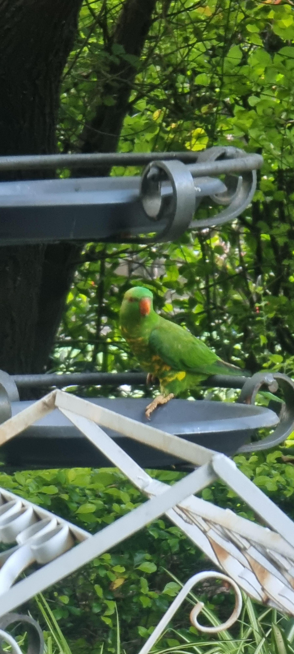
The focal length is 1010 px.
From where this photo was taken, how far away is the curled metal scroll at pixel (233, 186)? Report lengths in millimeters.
The depth is 1085 millimeters.
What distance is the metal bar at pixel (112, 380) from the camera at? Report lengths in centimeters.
It's roughly 135.8 centimeters from the lens.
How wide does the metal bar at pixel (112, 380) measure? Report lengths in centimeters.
Probably around 1.3 centimeters.
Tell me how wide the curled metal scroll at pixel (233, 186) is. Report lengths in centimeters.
About 8.2 centimeters.
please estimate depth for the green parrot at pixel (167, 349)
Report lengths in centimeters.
Roughly 140.7 centimeters from the viewpoint.
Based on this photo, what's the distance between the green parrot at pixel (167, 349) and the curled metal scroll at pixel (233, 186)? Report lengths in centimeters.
I get 37.6 centimeters.
